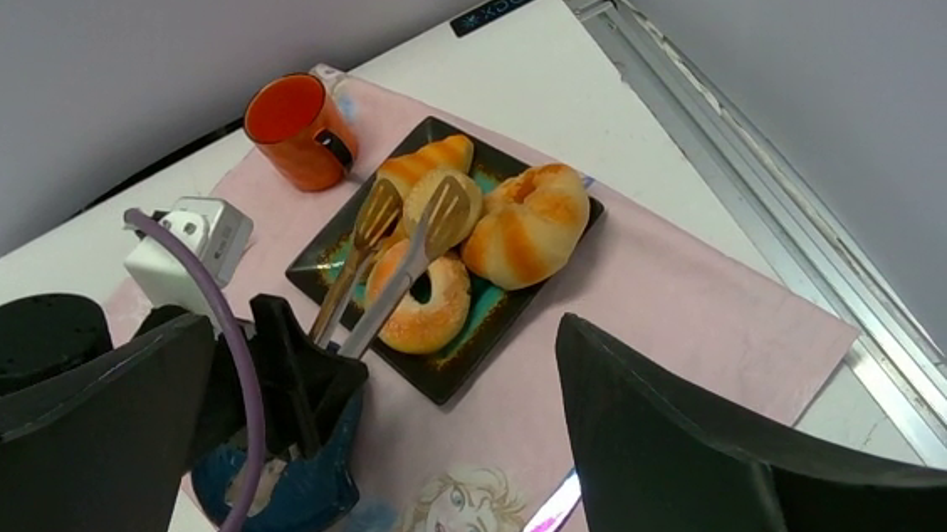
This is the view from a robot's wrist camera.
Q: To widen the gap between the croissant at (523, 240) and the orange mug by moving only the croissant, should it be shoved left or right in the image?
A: right
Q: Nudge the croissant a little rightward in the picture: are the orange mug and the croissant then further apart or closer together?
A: further apart
